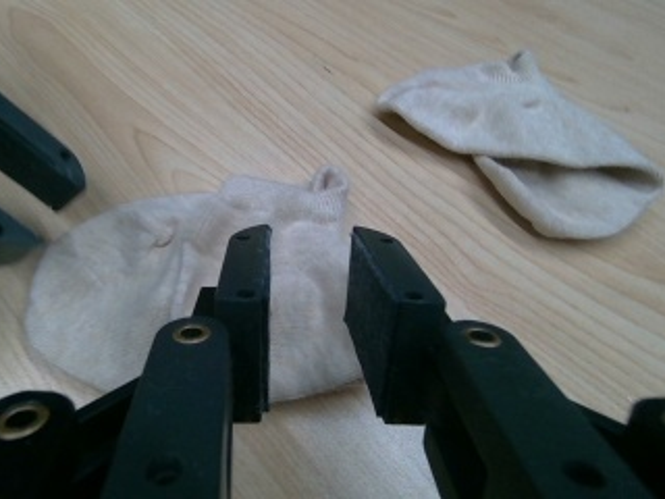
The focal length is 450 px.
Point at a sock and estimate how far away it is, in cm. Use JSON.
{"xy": [578, 181], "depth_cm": 18.7}
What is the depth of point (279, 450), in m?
0.13
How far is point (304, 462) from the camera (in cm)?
12.7
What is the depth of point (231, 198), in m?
0.15
